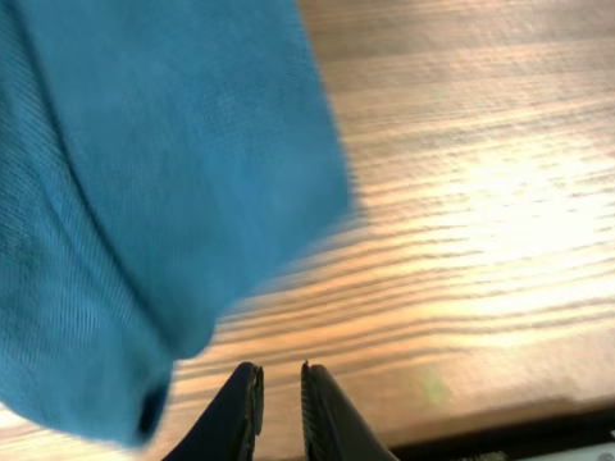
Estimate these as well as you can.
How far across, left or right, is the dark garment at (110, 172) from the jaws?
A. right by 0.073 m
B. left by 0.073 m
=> B
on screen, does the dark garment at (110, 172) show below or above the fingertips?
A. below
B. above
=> B
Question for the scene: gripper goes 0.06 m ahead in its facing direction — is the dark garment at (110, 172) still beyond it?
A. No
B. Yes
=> B
